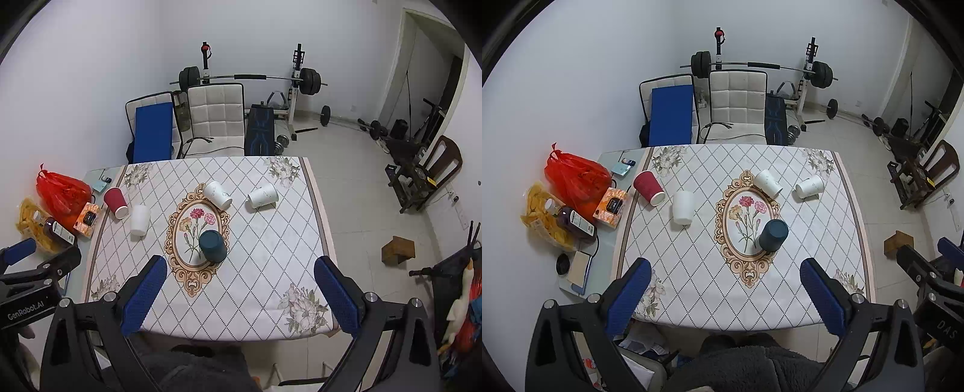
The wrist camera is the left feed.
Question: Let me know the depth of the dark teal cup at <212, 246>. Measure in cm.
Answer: 46.0 cm.

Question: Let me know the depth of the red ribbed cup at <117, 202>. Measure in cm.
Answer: 59.4 cm.

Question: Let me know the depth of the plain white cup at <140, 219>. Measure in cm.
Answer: 56.0 cm.

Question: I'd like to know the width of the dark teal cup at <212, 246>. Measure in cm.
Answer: 6.5 cm.

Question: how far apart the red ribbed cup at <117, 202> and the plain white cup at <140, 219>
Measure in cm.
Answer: 14.8 cm.

